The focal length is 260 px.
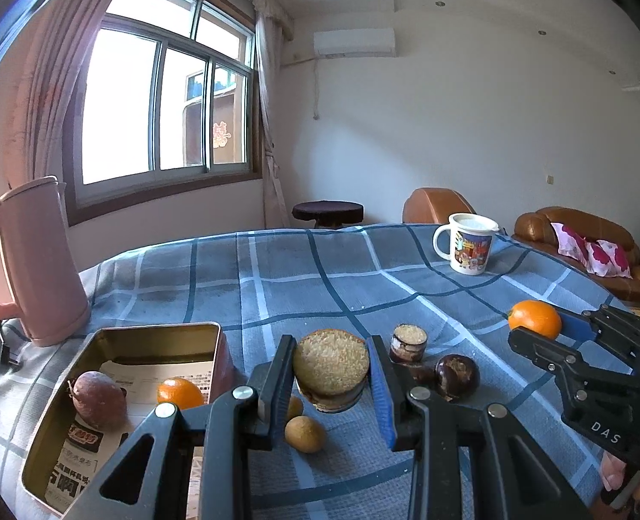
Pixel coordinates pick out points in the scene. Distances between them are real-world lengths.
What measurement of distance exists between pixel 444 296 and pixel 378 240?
17.3 centimetres

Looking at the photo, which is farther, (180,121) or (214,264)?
(180,121)

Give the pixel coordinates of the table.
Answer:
(283, 279)

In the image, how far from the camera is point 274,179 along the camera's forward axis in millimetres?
2418

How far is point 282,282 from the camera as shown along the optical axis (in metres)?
0.391

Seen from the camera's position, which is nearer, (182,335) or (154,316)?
(182,335)

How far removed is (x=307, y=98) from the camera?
2320 mm

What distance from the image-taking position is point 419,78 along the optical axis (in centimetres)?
196.4

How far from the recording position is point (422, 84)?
1978mm

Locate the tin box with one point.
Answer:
(64, 408)

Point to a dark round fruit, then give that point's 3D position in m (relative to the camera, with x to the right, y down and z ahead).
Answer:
(458,376), at (0.112, 0.093, 0.178)

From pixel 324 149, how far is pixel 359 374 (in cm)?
263.9

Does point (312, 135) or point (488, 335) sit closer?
point (488, 335)

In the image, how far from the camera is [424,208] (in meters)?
1.452

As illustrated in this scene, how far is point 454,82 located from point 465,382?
2765mm

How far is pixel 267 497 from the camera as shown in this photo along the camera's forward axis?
109 millimetres

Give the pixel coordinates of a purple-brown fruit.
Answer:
(99, 399)

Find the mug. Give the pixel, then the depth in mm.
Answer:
[472,244], 406 mm

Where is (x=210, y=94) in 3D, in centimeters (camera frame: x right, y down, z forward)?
(-80.2, -122.1, 152.8)

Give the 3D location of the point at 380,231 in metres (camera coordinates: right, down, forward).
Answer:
(0.117, -0.056, 0.497)

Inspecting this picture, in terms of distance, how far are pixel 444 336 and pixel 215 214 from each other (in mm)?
1806

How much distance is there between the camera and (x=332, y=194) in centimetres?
261.7
